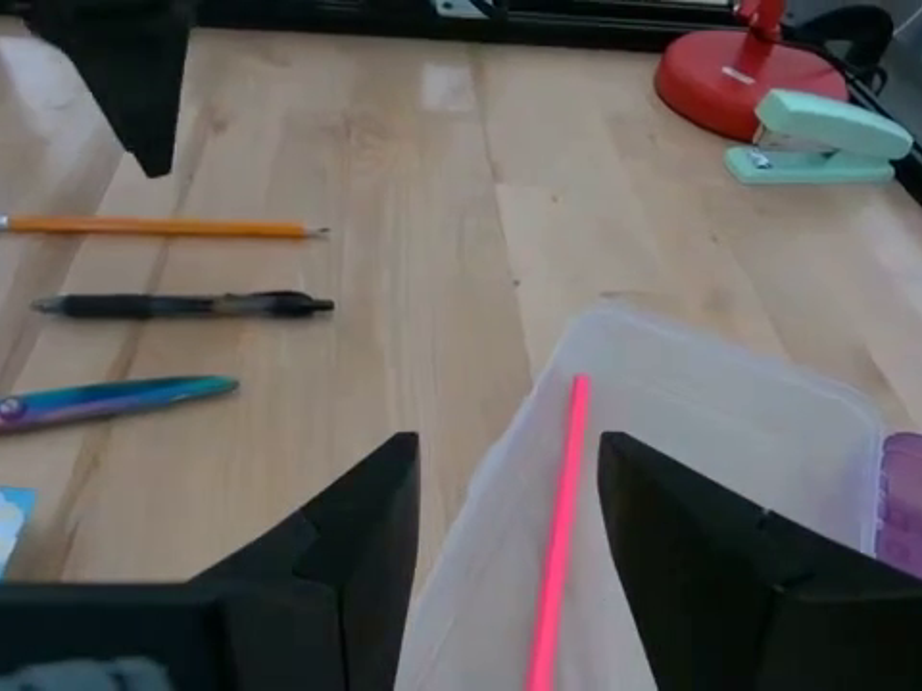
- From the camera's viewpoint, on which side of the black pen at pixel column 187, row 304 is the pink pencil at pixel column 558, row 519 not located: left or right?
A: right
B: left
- B
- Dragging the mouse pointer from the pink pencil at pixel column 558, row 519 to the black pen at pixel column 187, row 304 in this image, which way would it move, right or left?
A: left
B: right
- A
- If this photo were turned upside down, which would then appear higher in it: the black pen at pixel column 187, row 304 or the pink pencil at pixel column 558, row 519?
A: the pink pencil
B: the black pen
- A
